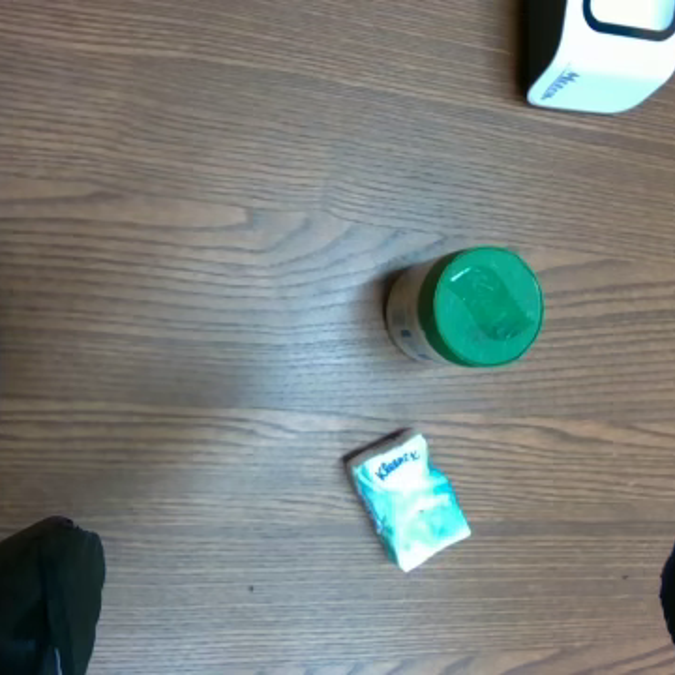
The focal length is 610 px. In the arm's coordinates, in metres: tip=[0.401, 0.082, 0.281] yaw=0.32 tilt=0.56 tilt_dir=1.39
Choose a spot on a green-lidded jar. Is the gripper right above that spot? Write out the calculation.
Green-lidded jar: at (467, 299)
Where the gripper would land: (236, 405)
Gap right in the image ≈ 0.112 m
Gap up in the image ≈ 0.061 m
Image right, in the arm's axes = (cos(yaw), sin(yaw)) = (cos(0.32), sin(0.32)) = (0.949, 0.315)
Image up, in the arm's axes = (-sin(yaw), cos(yaw)) = (-0.315, 0.949)
Move = gap right × image right + gap up × image up = 0.112 × (0.949, 0.315) + 0.061 × (-0.315, 0.949) = (0.087, 0.093) m
Target = tip + move = (0.401, 0.082) + (0.087, 0.093) = (0.488, 0.175) m
Distance to move = √(0.087² + 0.093²) = 0.127 m
Lined up (within 0.02 m)? 0.127 ≥ 0.02, so no
